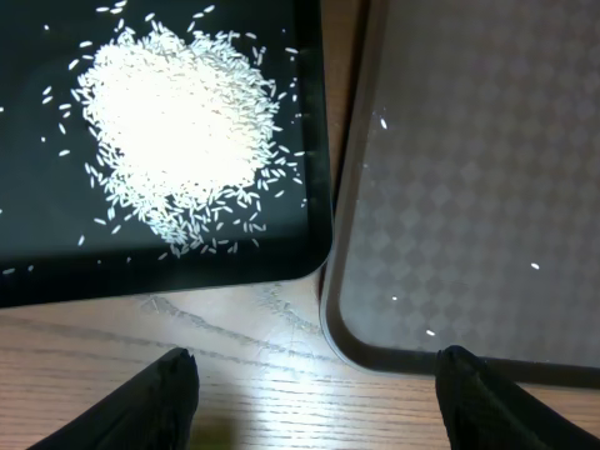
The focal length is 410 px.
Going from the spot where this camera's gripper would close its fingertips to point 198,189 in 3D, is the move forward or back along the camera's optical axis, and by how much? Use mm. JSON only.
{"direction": "forward", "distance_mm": 156}

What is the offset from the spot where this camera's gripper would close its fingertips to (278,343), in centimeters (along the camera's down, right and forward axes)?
(4.7, -1.7, 18.3)

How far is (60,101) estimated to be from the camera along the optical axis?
0.778 ft

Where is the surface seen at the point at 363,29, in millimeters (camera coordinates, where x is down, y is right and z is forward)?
(-120, 39, 247)

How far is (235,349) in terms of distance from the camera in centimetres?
27.6

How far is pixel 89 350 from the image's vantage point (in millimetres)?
267

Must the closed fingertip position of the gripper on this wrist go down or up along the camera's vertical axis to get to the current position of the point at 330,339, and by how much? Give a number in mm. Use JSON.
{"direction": "down", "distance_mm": 42}

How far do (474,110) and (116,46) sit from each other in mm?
220

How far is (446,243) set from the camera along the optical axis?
27.1cm

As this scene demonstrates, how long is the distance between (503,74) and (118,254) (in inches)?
10.59

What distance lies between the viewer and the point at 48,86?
236mm

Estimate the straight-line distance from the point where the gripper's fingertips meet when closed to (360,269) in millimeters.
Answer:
178

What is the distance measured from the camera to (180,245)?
25.7cm

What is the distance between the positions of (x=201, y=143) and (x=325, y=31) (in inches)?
3.95

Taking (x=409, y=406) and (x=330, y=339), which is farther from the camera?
(x=409, y=406)

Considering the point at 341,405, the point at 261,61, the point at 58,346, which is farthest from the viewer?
the point at 341,405

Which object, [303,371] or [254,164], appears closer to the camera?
[254,164]

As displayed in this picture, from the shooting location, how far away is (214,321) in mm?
272

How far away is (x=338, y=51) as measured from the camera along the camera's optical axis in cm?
24.7

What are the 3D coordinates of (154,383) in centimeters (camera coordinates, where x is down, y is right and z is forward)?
(2.9, -2.6, 7.4)

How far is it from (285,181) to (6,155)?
164 mm

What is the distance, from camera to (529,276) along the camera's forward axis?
0.28m

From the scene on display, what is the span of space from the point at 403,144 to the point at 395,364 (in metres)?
0.15

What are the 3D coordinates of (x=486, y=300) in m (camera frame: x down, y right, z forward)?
(0.053, 0.132, 0.281)

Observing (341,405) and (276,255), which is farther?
(341,405)

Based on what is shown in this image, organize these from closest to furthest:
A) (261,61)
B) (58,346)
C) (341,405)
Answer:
(261,61), (58,346), (341,405)

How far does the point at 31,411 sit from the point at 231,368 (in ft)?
0.44
